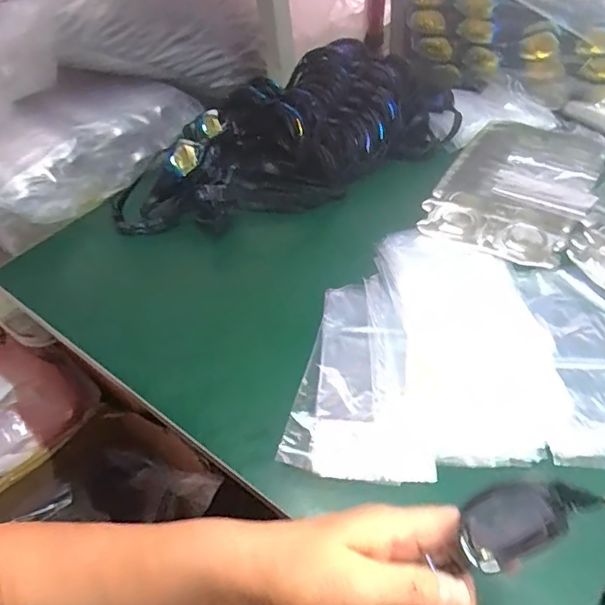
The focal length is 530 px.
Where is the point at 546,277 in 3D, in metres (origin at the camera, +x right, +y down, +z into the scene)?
(0.259, -0.026, 0.552)

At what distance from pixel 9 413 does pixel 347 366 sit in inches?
25.33

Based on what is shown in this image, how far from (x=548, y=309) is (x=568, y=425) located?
0.138 meters

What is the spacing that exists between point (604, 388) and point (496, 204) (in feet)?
0.785

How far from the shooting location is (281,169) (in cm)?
70.5

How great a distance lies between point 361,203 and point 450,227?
15.1 centimetres

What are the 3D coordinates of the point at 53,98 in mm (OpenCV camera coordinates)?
(-332, -273, 720)

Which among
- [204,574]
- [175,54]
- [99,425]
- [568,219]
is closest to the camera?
[204,574]

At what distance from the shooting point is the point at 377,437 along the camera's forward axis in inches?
17.37

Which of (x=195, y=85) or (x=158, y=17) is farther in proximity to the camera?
(x=195, y=85)

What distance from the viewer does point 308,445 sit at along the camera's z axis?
1.437ft

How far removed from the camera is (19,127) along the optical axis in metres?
0.693

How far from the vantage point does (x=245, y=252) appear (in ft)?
2.294

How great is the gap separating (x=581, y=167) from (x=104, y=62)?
620mm

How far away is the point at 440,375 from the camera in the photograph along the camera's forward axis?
0.479m

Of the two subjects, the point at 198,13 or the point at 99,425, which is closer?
the point at 198,13

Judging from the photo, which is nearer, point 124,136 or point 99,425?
point 124,136

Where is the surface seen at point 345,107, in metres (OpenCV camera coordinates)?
(0.058, -0.264, 0.713)

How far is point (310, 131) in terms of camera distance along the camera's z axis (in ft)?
2.286

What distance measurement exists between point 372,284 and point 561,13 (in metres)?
0.525

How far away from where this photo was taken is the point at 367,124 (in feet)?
2.356

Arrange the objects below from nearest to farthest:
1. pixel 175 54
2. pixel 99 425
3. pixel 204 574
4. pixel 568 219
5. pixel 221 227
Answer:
pixel 204 574, pixel 568 219, pixel 221 227, pixel 175 54, pixel 99 425

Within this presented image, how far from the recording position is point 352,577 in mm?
281
